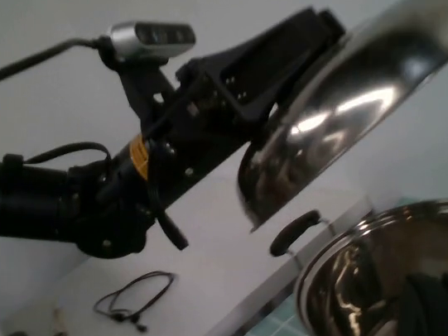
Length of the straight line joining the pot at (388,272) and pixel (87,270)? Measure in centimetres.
Approximately 74.8 centimetres.
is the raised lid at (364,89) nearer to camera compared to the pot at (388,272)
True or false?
True.
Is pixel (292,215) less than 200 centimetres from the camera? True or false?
True.
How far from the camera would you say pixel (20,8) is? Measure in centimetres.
Approximately 109.0 centimetres.
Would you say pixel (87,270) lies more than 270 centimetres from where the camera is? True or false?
False.
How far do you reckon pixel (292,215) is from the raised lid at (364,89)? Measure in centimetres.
Approximately 72.3 centimetres.
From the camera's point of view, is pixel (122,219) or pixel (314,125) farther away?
Pixel (122,219).
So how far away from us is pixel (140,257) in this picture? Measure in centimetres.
Approximately 105.6 centimetres.
